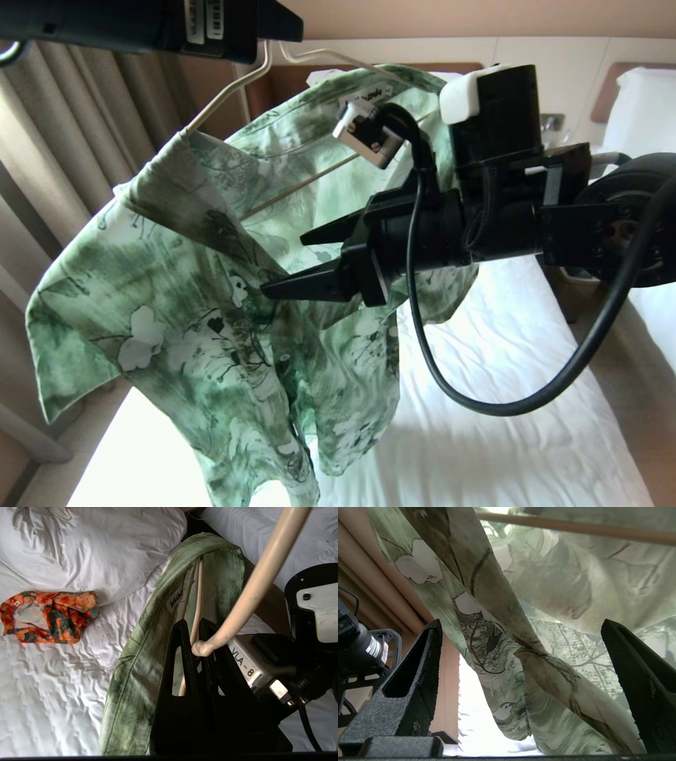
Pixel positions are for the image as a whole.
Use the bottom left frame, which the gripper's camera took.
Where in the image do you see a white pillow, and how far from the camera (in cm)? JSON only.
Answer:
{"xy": [71, 549], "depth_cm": 98.3}

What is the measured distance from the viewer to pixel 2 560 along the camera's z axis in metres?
1.01

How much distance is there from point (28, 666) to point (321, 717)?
1139 mm

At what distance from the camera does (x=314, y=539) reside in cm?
128.8

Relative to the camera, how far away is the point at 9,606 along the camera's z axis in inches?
41.24

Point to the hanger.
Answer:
(258, 577)

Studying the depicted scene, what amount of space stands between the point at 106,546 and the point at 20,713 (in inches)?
29.91

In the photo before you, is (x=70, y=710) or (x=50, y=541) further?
(x=50, y=541)

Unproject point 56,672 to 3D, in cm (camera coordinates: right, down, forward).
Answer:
(-46.5, 16.2, 94.1)

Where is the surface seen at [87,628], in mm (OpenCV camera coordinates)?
(-381, -22, 1071)

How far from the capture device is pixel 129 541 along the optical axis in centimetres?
108.1

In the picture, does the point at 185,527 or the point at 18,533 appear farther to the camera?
the point at 185,527

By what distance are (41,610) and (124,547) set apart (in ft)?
1.52

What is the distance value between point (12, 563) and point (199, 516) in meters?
1.46

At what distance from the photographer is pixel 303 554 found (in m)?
1.29

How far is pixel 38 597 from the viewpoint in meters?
1.02

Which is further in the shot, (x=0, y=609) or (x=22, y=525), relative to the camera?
(x=0, y=609)

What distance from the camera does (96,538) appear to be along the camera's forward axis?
1.01 meters

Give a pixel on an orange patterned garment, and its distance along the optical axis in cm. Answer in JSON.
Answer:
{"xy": [50, 616], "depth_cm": 97.7}

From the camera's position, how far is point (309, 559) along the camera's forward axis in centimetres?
126.3
